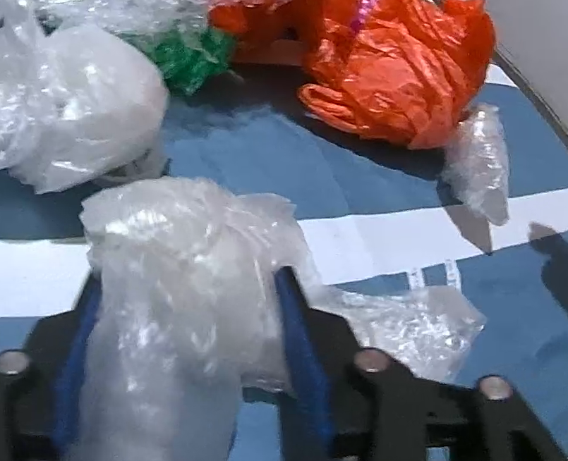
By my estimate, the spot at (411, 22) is 17 cm from the camera.
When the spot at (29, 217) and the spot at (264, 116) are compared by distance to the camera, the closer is the spot at (29, 217).
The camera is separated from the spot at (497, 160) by 17 cm.
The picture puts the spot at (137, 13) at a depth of 14 cm.
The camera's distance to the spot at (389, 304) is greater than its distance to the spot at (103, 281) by 3 cm.
